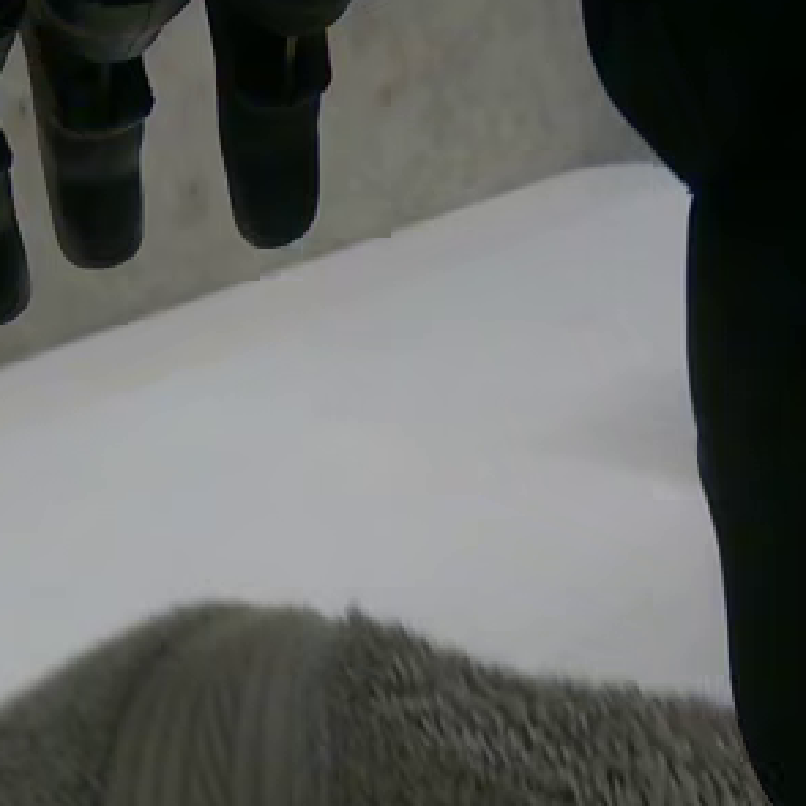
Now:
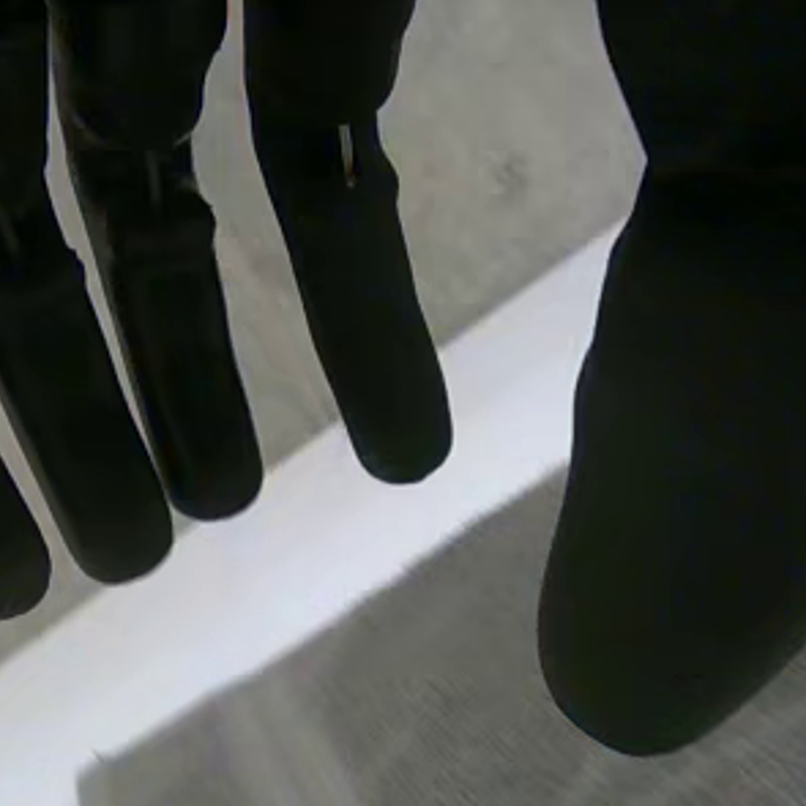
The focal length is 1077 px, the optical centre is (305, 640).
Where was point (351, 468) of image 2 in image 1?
out of view
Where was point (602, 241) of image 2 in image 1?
[265, 283]
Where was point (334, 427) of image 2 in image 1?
out of view
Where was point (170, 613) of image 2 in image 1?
out of view
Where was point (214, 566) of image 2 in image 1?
out of view
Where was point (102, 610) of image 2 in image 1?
out of view
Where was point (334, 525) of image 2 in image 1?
out of view
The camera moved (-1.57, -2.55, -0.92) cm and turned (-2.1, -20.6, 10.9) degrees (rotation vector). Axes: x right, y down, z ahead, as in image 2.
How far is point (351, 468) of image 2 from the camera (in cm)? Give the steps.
Match in image 1: out of view, so can't triangulate
Estimated depth ≈ 67.8 cm
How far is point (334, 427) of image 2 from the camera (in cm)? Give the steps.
Match in image 1: out of view, so can't triangulate
Estimated depth ≈ 74.8 cm
